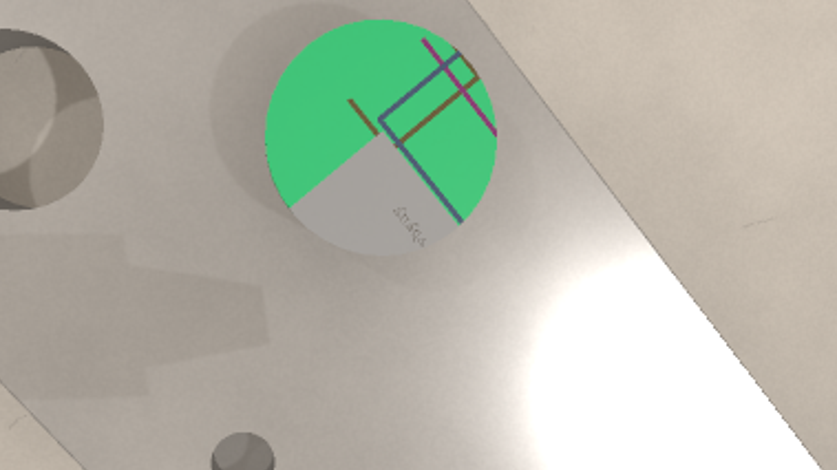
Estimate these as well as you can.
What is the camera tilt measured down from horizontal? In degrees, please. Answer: 81
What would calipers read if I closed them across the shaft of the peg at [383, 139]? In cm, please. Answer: 3.6
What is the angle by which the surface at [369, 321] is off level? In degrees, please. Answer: 0
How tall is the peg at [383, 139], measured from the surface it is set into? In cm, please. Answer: 1.7
